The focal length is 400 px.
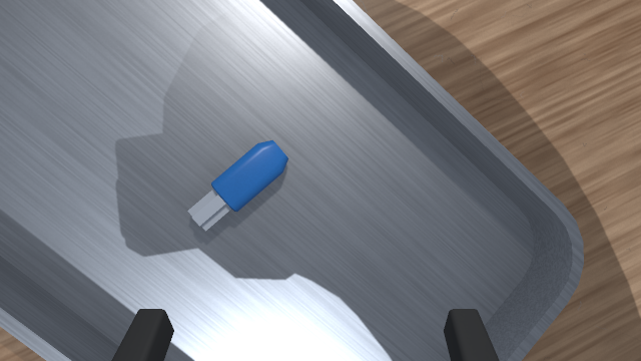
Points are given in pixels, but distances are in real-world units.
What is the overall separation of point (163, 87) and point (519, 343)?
192 millimetres

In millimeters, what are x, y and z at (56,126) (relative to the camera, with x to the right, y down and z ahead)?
(-114, -23, 170)

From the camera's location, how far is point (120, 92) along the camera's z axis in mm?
173

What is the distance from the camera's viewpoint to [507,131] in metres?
0.199

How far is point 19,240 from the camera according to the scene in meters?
0.170

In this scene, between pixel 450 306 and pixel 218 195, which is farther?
pixel 450 306

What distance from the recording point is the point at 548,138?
0.662 ft

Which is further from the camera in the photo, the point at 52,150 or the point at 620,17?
the point at 620,17

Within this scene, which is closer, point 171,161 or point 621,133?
point 171,161

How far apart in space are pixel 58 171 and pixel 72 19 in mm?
66

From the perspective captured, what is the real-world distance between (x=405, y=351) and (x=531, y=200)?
0.306 ft

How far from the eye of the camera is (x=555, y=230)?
18.1cm

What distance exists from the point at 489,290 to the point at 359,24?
14.1 centimetres

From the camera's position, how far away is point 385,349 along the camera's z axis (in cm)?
19.2

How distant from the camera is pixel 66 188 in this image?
0.172 m

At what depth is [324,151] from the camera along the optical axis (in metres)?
0.185

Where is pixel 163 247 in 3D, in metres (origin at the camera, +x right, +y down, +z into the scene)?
(-0.070, 0.030, 0.177)
